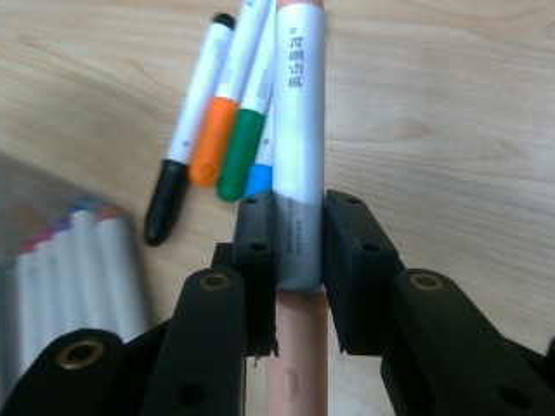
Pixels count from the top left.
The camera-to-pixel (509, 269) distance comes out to 15.6 cm.
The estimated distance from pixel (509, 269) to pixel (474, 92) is 7.8 cm.
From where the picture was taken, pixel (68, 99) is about 25.4 cm away.
